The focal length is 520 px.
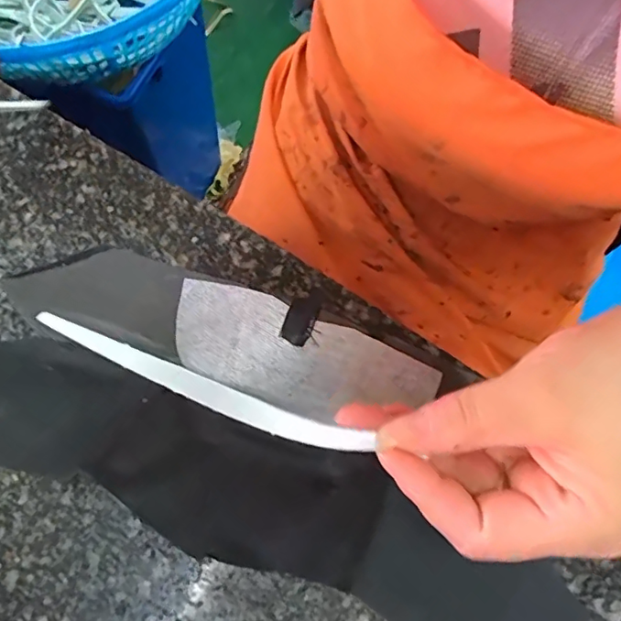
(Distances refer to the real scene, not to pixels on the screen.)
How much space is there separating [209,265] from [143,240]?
4.3 centimetres

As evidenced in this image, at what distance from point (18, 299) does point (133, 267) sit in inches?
2.45

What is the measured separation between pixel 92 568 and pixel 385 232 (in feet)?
0.920

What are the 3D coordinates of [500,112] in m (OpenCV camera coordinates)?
(0.080, -0.084, 0.226)

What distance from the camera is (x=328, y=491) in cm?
25.4

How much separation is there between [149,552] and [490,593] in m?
0.170

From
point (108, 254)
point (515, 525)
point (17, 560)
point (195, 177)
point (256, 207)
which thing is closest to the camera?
point (515, 525)

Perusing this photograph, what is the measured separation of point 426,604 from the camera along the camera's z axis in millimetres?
251

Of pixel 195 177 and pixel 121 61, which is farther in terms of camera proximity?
pixel 195 177

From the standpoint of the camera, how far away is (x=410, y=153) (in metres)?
0.314

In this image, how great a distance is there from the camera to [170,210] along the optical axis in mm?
314

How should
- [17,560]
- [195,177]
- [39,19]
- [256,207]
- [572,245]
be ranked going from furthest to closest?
1. [195,177]
2. [39,19]
3. [256,207]
4. [572,245]
5. [17,560]

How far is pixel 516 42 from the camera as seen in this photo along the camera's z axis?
221 mm

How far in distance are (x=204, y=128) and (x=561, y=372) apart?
1.093m

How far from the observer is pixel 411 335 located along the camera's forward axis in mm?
298

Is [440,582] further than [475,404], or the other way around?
[440,582]

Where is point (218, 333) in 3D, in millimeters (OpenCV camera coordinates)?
(-49, 12, 271)

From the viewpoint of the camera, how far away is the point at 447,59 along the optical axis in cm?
21.9

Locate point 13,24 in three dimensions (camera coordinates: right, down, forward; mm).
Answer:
(-378, -363, 646)

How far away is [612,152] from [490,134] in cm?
4.9

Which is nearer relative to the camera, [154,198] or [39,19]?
[154,198]

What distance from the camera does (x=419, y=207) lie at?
379 millimetres

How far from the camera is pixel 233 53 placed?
1.277m
